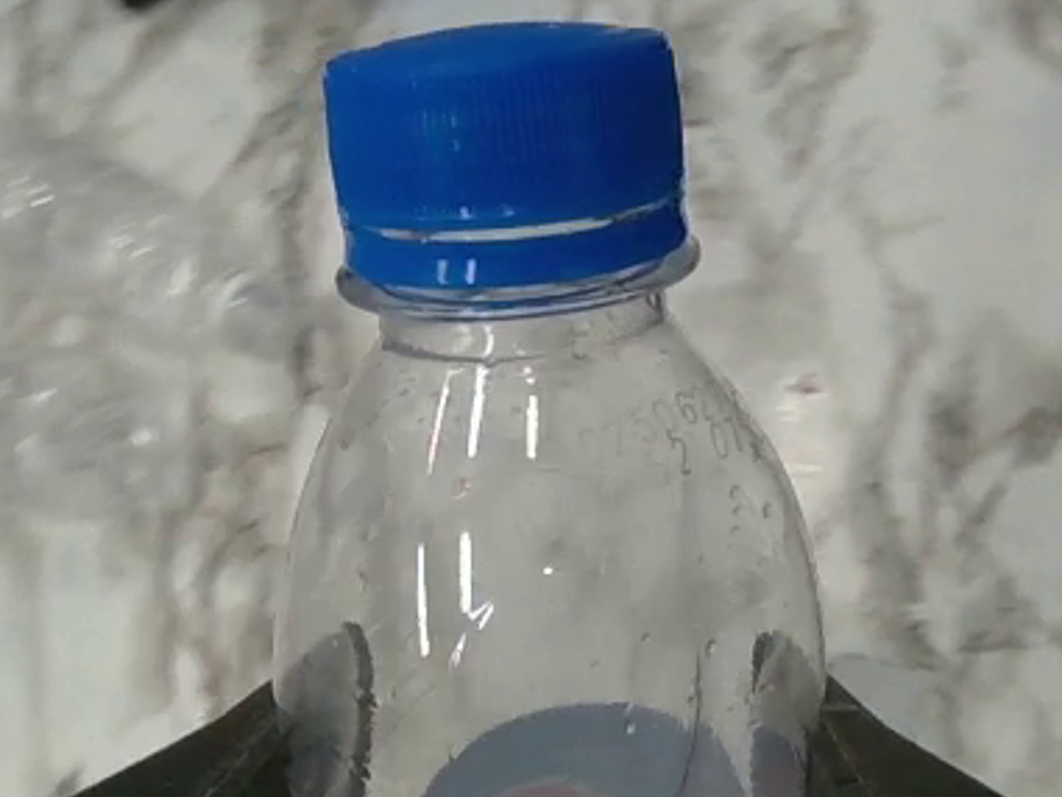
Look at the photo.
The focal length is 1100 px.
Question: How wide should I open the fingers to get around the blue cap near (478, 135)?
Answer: Approx. 1.1 inches

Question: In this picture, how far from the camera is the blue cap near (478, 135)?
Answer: Approx. 3.2 inches

